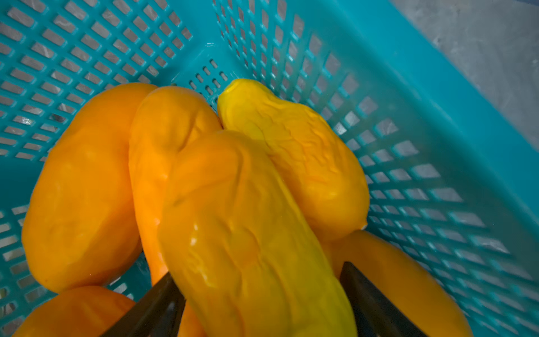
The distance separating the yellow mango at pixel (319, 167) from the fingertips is 5.6 cm.
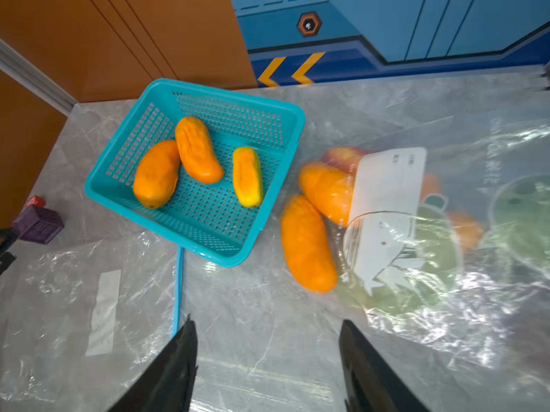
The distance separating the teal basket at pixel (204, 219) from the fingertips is 38.9 cm.
